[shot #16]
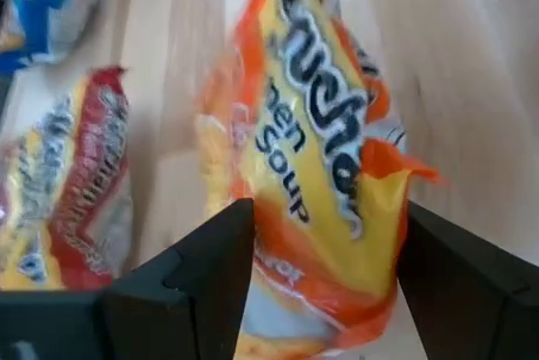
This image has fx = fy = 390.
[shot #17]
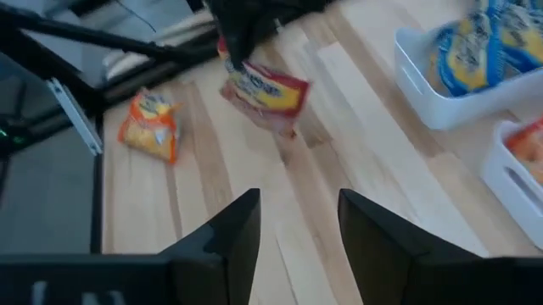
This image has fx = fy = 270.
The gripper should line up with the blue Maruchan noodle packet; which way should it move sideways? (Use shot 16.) left
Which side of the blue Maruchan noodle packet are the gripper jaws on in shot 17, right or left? left
